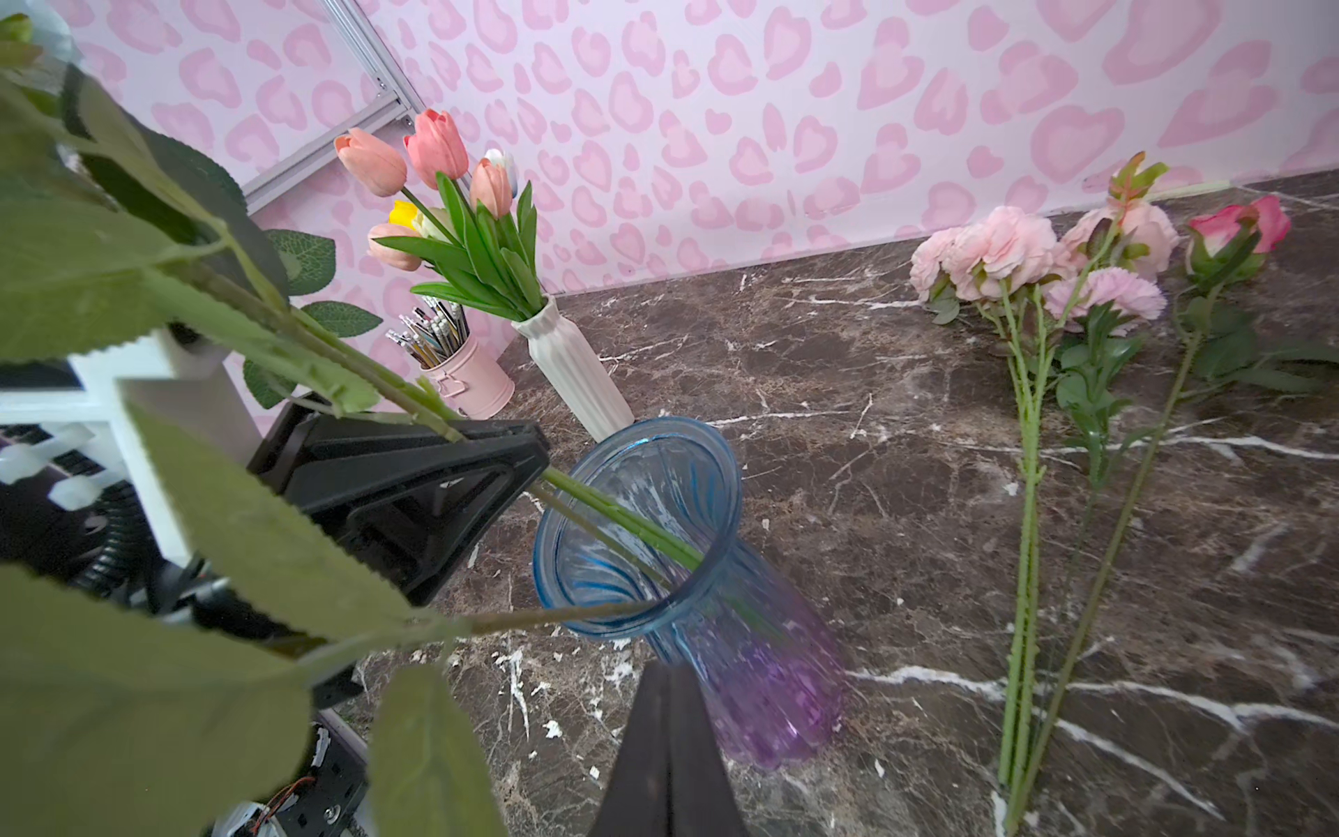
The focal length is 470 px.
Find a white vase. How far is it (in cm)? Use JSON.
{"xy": [565, 356], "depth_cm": 50.9}
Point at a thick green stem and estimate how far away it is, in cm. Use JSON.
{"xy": [1020, 794], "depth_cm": 25.4}
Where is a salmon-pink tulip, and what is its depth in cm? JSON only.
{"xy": [369, 158], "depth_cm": 33.2}
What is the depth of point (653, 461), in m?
0.235
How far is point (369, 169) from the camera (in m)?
0.335
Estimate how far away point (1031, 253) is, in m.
0.391
